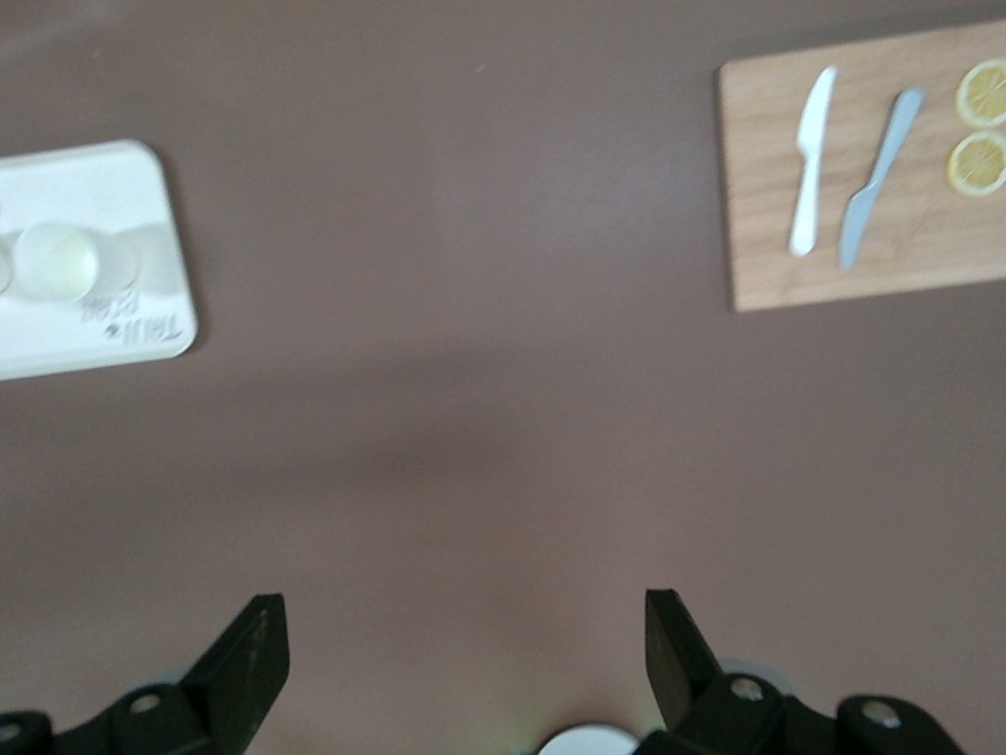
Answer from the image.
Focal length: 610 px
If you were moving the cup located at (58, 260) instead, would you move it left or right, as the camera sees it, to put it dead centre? right
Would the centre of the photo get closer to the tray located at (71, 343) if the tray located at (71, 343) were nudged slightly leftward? no
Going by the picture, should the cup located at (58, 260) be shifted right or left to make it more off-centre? left
